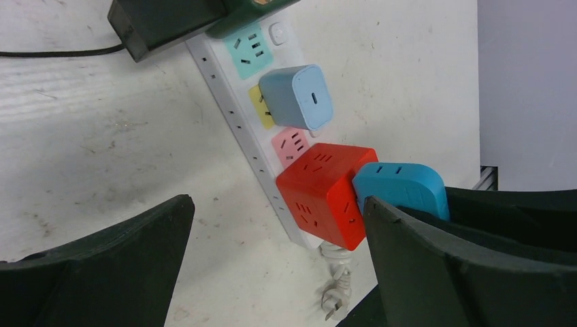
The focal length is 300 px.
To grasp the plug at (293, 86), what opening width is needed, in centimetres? 4.7cm
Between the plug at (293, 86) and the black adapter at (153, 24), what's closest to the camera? The black adapter
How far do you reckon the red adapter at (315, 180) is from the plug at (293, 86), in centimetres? 6.8cm
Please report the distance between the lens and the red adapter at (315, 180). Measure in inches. 8.4in
